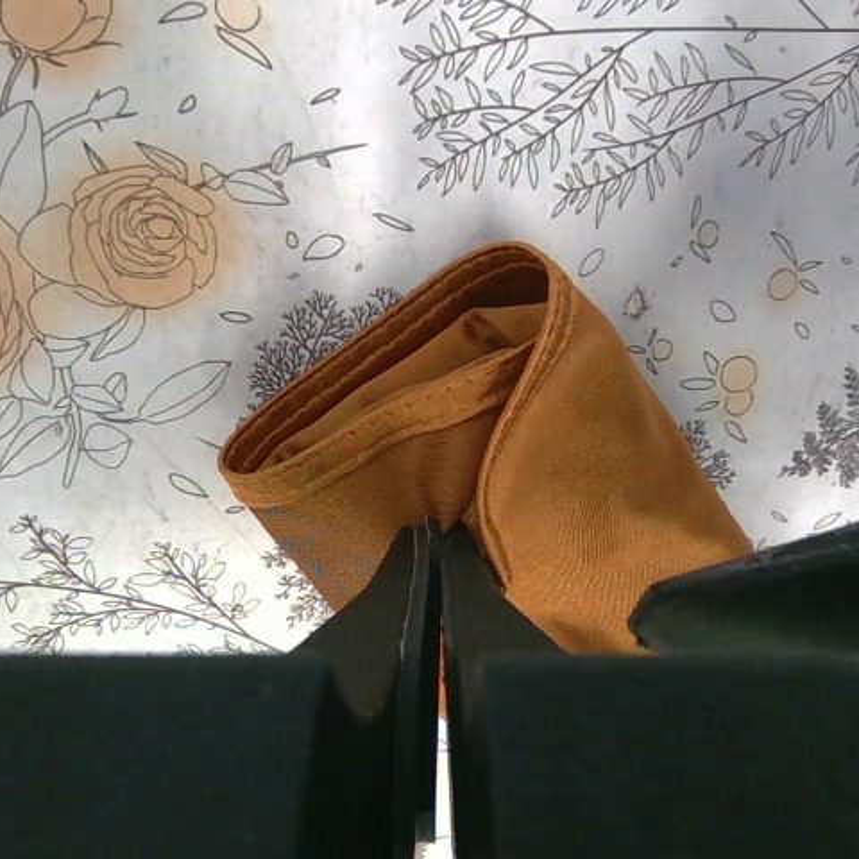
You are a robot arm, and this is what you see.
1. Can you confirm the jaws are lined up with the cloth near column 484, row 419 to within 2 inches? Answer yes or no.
yes
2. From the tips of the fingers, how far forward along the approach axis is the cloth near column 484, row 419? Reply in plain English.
0.5 inches along the approach axis.
